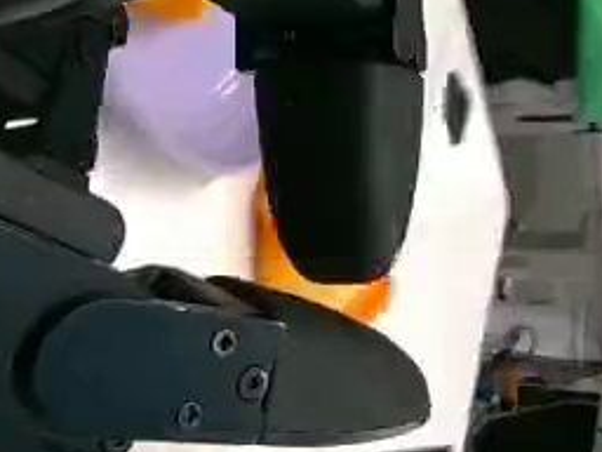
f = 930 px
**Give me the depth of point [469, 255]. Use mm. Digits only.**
752

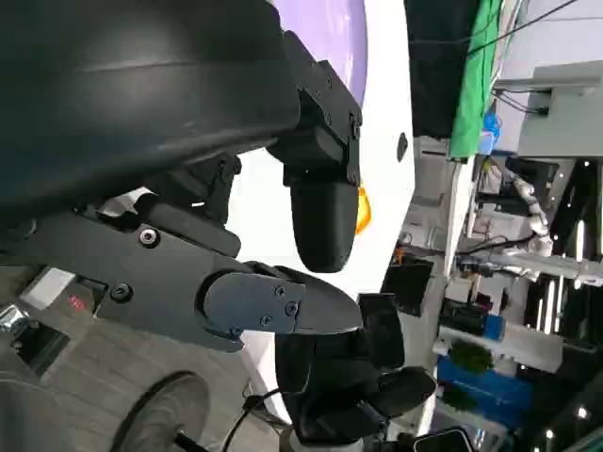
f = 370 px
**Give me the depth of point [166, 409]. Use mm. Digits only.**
1219

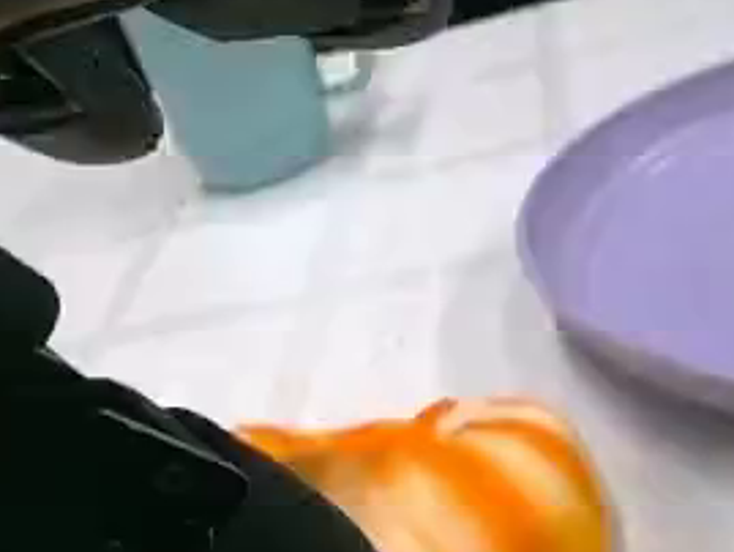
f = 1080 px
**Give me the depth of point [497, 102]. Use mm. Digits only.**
485

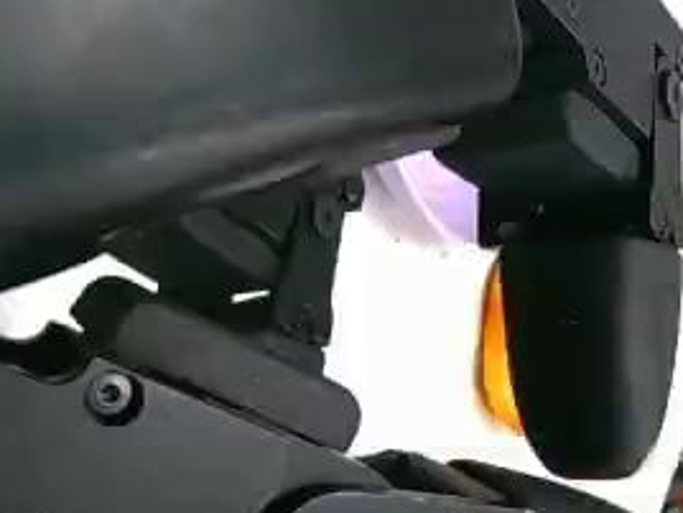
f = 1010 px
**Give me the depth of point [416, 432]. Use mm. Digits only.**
390

